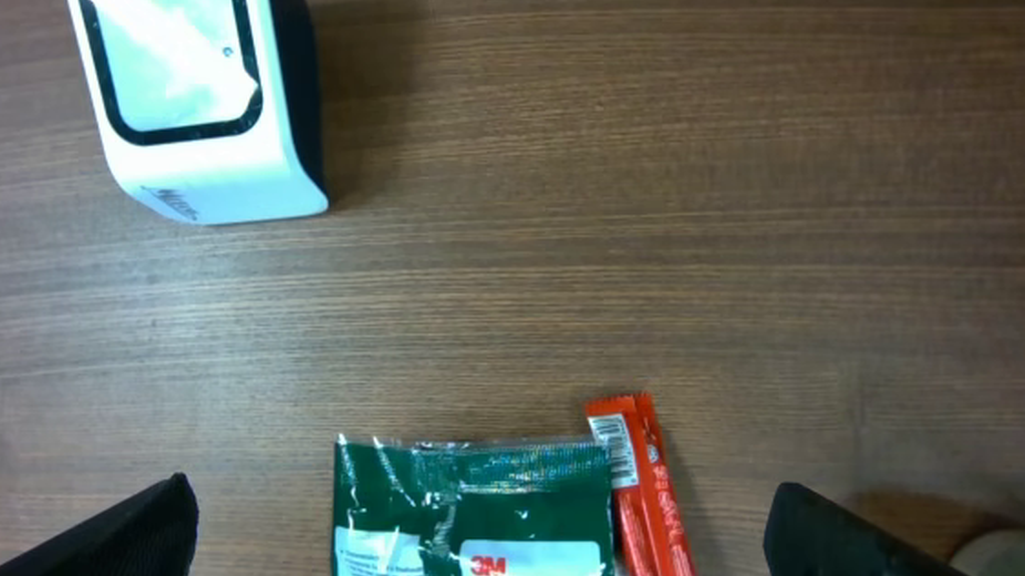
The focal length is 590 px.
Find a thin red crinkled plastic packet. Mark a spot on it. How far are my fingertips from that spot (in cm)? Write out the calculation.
Where the fingertips would meet: pixel (480, 510), depth ~ 9.5 cm
Thin red crinkled plastic packet: pixel (622, 416), depth ~ 27.0 cm
Ahead = object depth - fingertip depth = 27.0 - 9.5 = 17.5 cm
Right of the fingertips ~ 6.5 cm
Down from the fingertips ~ 2.1 cm
Total distance = sqrt(ahead**2 + right**2 + down**2) = sqrt(17.5**2 + 6.5**2 + 2.1**2) = 18.8 cm
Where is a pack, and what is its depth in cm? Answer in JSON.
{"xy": [473, 522], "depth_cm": 26.0}
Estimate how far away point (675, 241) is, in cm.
28.5
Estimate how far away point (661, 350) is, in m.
0.281
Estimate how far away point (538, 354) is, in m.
0.289
